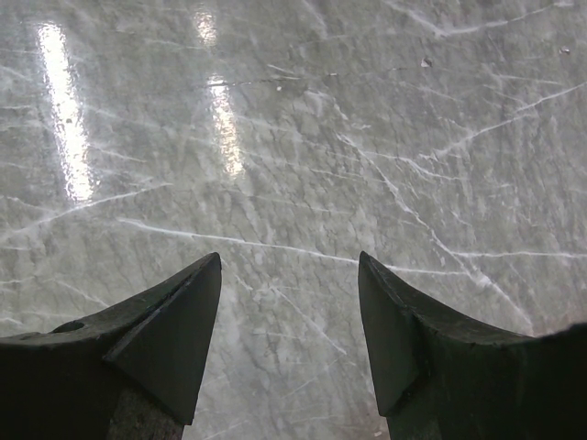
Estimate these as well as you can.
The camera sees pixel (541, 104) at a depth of 411 mm.
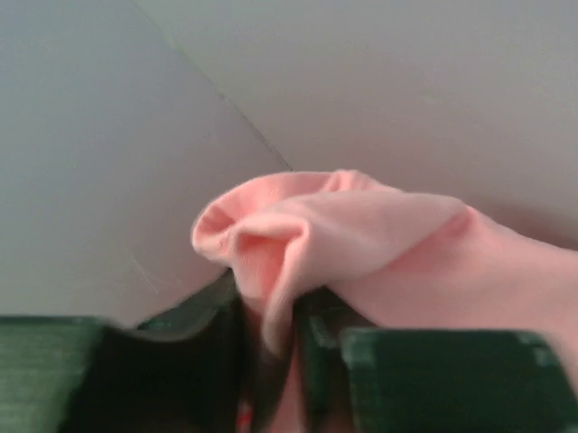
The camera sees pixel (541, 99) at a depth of 141 mm.
